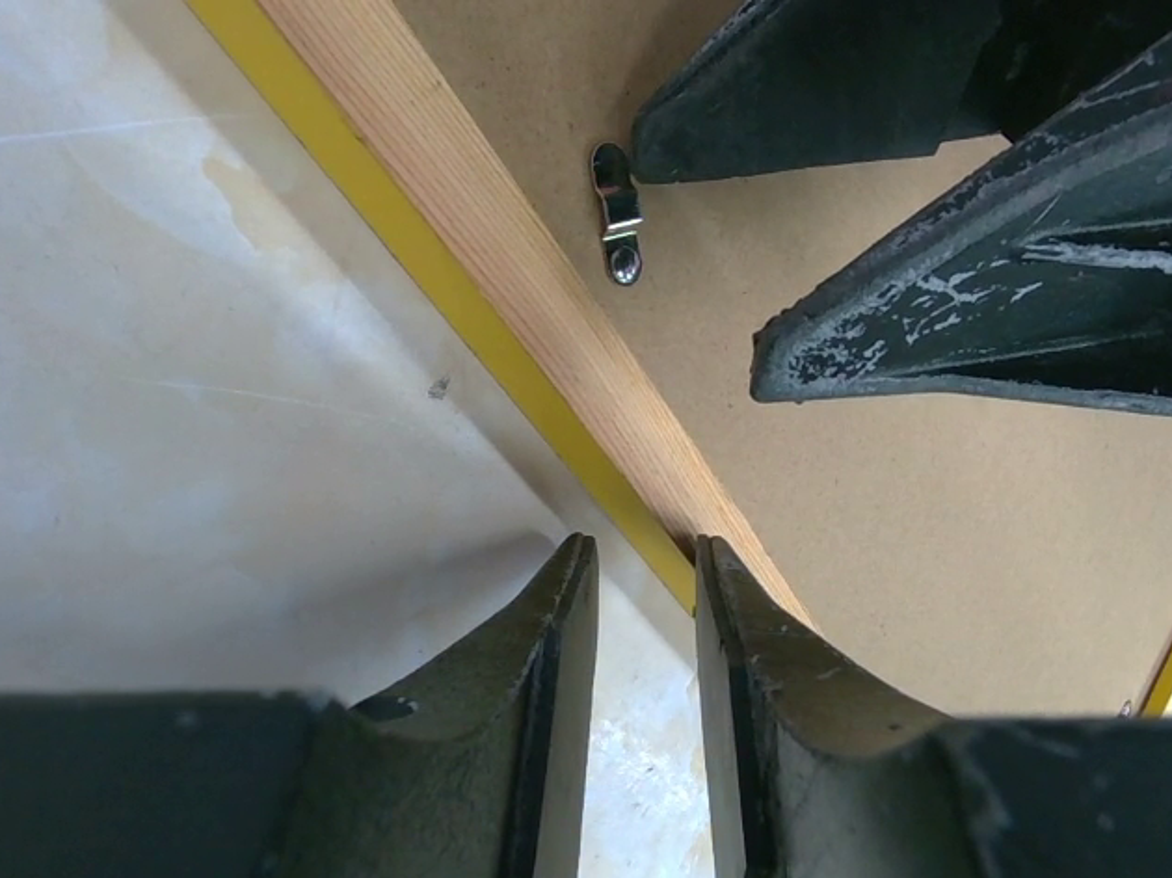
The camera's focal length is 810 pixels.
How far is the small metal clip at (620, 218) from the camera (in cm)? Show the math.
True size ≈ 2.4 cm
Endpoints: (610, 144), (629, 282)
Size in pixels = sqrt((629 - 610)^2 + (282 - 144)^2) = 139 px
Distance from the camera = focal length * true size / size in pixels = 810 * 2.4 / 139 = 14.0 cm
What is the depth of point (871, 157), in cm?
14.9
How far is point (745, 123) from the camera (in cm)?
13.5
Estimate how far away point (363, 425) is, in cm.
12.6
